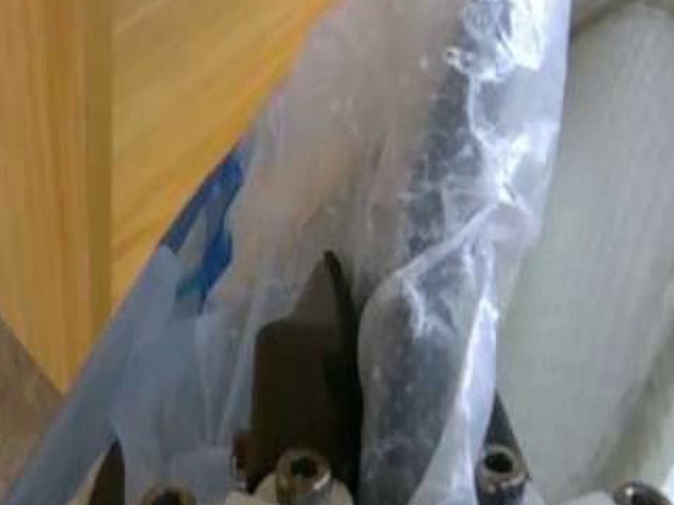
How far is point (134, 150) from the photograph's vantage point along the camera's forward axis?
400 millimetres

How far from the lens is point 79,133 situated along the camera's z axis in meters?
0.253

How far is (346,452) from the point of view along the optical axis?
0.113 meters

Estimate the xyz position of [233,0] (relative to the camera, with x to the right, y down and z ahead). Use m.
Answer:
(-0.073, -0.131, 0.484)

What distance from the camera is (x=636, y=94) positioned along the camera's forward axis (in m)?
0.157

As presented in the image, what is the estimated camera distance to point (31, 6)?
232 mm

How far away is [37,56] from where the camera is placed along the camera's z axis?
24.6 cm

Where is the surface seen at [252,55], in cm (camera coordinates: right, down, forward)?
(-5.8, -9.8, 46.2)

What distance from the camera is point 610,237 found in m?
0.151

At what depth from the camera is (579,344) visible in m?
0.142

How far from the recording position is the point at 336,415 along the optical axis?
0.116 metres
